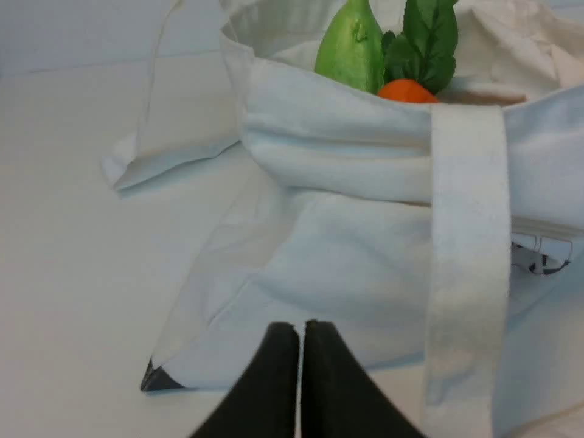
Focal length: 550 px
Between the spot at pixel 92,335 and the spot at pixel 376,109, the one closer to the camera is the spot at pixel 376,109.
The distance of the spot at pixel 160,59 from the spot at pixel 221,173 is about 21.3 centimeters.
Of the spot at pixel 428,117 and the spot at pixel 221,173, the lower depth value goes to the spot at pixel 428,117.
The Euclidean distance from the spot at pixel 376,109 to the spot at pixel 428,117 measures 2.0 centimeters.
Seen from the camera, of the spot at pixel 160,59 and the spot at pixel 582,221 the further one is the spot at pixel 160,59.
